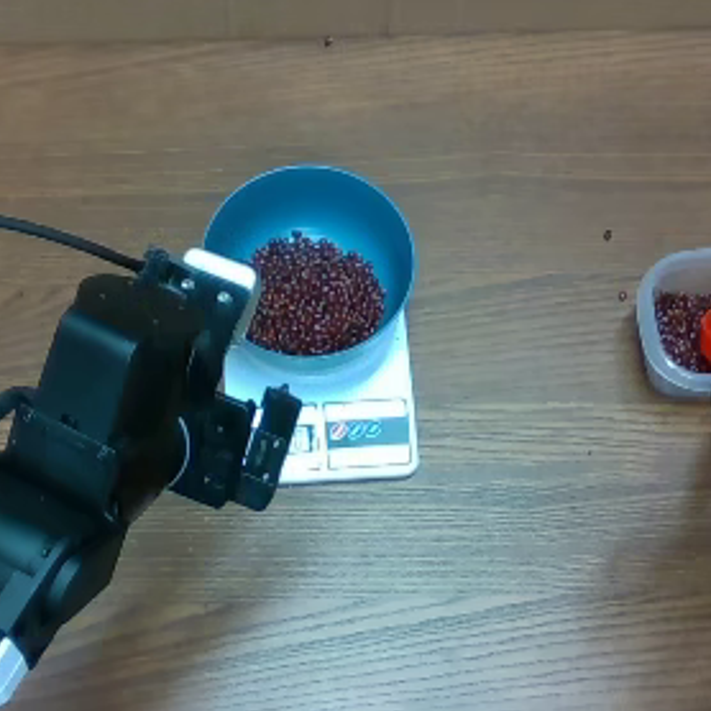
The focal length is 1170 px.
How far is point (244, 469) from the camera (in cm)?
64.8
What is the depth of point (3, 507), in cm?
47.2
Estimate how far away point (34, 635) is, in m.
0.48
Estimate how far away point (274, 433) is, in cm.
63.9
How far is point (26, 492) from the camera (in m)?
0.48
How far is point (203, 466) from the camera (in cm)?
63.1
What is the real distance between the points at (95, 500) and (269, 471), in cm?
15.5
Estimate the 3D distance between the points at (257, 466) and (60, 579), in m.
0.19
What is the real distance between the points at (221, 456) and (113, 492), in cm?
10.7
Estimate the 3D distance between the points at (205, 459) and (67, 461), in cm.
13.3
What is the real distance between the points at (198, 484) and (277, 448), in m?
0.05
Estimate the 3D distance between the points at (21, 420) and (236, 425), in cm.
14.1
